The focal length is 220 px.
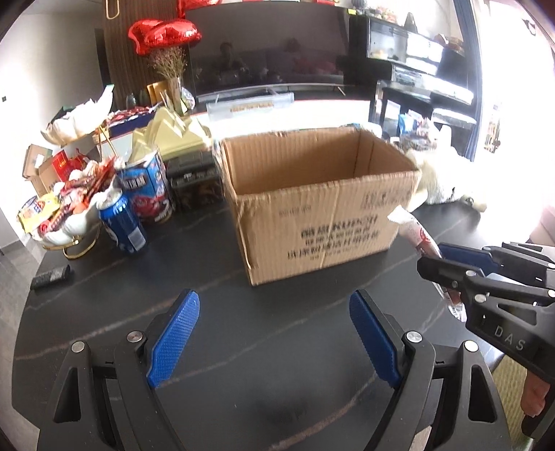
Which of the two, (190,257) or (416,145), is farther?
(416,145)

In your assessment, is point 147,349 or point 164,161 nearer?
point 147,349

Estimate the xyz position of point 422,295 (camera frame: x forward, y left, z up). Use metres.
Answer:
(0.269, -0.217, -0.102)

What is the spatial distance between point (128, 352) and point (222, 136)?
0.498 meters

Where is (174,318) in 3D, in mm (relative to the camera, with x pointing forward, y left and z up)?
(85, 46, -41)

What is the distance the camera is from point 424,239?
13.8 cm

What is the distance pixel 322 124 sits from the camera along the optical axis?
141.7 centimetres

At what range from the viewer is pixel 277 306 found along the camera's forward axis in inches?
10.91

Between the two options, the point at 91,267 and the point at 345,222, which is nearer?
the point at 345,222

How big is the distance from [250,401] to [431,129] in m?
0.772

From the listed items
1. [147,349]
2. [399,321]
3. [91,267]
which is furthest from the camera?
[91,267]

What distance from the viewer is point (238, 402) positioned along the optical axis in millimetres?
186

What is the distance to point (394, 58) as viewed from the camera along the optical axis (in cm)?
123.3

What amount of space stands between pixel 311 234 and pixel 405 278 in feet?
0.584

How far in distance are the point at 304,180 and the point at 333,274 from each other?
16.6cm

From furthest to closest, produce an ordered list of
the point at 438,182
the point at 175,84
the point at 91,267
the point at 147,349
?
the point at 175,84
the point at 438,182
the point at 91,267
the point at 147,349

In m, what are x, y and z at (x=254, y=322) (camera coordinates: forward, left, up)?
(0.261, 0.029, -0.123)

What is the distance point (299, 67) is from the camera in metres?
1.359

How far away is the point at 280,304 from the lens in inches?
11.01

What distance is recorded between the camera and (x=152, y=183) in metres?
0.351

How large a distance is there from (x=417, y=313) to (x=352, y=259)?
13.3 centimetres

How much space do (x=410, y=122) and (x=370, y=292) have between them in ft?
1.858

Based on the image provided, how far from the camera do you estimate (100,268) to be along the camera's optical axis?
32.0cm
